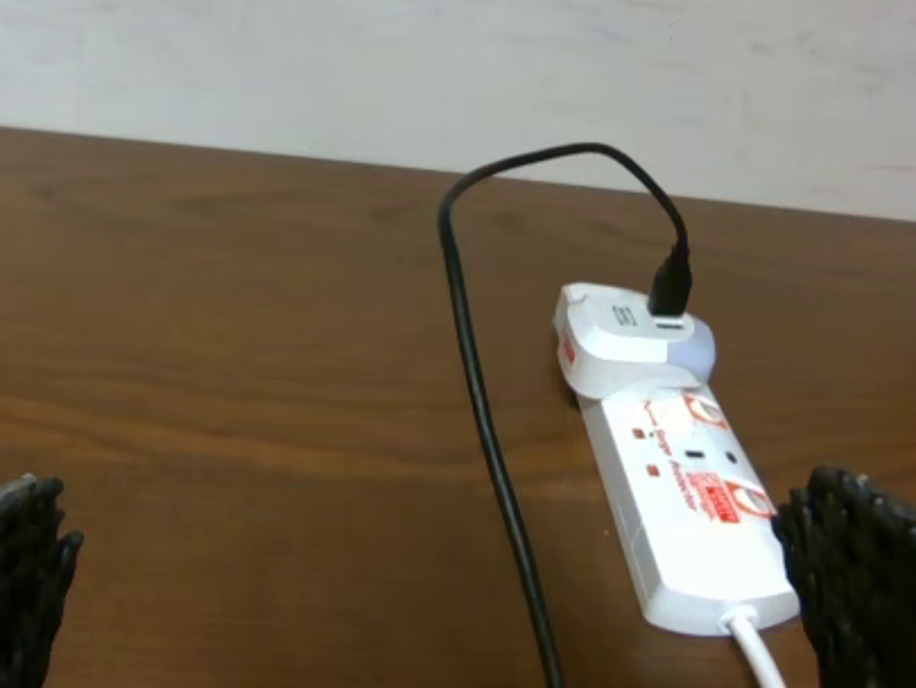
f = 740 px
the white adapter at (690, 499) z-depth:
302 mm
